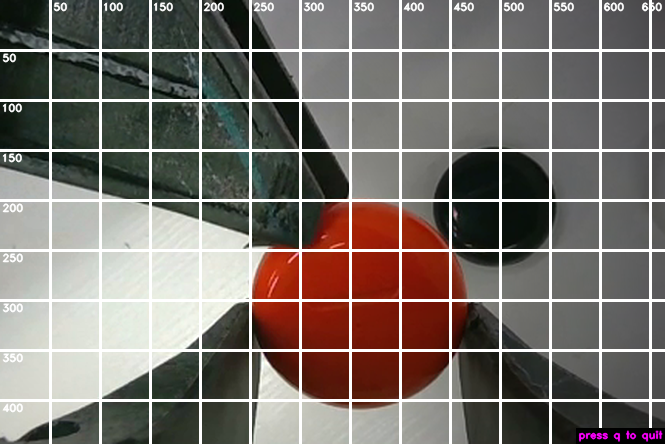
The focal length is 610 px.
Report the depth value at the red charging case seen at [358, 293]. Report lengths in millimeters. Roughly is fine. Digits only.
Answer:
127
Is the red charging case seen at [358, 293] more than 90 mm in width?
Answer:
no
